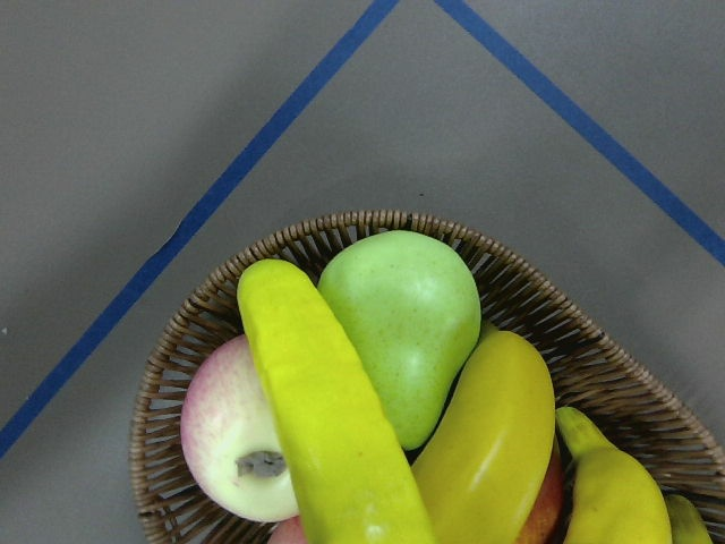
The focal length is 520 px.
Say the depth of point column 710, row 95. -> Around 27.3 cm.
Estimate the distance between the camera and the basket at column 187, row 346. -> About 25.4 cm from the camera.
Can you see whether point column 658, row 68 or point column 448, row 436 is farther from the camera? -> Looks like point column 658, row 68.
